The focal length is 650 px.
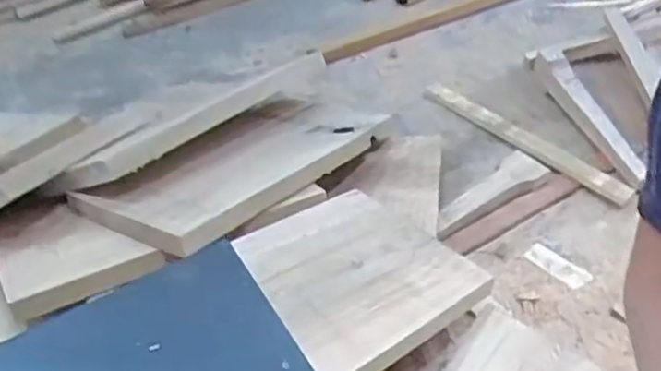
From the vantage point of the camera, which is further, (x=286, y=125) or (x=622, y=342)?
(x=286, y=125)

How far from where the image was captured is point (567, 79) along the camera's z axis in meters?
1.627

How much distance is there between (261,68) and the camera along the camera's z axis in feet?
6.007

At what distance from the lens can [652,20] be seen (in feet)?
5.729

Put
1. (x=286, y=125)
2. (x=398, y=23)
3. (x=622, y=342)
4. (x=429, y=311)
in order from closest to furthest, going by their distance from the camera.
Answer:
(x=429, y=311) < (x=622, y=342) < (x=286, y=125) < (x=398, y=23)

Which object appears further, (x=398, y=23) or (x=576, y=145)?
(x=398, y=23)

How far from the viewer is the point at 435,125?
1.507m

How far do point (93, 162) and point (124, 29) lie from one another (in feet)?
3.464

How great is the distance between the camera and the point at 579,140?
4.824 ft

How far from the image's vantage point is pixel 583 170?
1.418 meters

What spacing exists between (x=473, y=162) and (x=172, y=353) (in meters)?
1.133

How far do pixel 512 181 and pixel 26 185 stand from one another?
0.957 metres

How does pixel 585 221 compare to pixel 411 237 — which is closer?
pixel 411 237

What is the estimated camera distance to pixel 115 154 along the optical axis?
45.71 inches

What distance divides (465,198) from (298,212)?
401 millimetres

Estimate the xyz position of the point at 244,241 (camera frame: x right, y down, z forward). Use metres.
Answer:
(-0.140, 0.091, 1.060)

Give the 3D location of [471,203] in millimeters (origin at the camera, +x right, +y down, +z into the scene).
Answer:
(293, 37, 1355)

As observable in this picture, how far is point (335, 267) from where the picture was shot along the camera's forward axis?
104.5 centimetres

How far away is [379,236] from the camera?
1123 millimetres

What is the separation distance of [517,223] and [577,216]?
0.129 metres

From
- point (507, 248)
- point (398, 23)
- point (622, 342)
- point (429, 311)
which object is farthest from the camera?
point (398, 23)

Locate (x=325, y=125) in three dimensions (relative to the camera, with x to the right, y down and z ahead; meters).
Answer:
(-0.011, -0.133, 1.433)

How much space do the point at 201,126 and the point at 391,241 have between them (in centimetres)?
45.8
